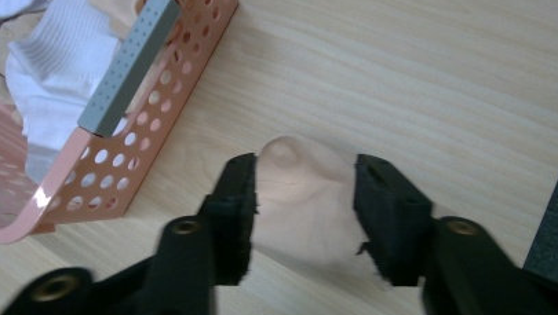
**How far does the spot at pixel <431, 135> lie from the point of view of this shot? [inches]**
7.7

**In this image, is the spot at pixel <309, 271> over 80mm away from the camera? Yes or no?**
yes

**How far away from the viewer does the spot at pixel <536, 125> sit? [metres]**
0.186

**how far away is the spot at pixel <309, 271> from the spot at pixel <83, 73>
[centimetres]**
21.8

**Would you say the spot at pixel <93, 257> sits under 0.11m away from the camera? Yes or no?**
no

